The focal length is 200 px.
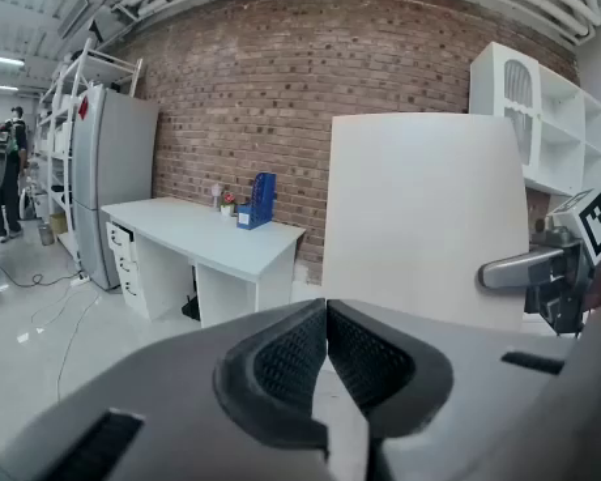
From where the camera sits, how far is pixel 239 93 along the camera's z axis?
1090mm

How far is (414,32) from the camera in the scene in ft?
2.141

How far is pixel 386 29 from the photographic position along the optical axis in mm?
699

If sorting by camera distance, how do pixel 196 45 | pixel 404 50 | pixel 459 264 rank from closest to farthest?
pixel 459 264
pixel 404 50
pixel 196 45

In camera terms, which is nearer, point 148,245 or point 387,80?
point 387,80

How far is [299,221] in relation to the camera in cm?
124.6

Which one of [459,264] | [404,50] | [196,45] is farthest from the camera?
[196,45]

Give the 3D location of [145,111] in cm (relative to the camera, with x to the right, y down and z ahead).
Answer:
(-126.0, -94.4, 114.7)

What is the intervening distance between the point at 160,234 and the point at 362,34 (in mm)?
1593

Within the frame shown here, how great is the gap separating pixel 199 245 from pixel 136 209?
0.715 metres

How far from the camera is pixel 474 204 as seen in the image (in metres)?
0.161

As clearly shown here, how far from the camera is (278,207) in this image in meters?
1.257

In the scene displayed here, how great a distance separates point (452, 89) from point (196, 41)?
196.0cm

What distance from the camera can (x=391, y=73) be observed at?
80.1 cm

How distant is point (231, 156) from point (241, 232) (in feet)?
1.924

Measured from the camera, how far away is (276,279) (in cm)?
95.2

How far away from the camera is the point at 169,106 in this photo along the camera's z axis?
1280mm

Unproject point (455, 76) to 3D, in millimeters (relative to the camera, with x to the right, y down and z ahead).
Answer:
(891, -919, 685)

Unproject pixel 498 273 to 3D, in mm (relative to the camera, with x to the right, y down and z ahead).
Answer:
(195, 43, 144)

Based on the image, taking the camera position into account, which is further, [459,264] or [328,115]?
[328,115]

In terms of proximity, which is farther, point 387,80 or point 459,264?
point 387,80

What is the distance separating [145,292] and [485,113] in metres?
2.144

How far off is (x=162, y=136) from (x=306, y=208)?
1415mm
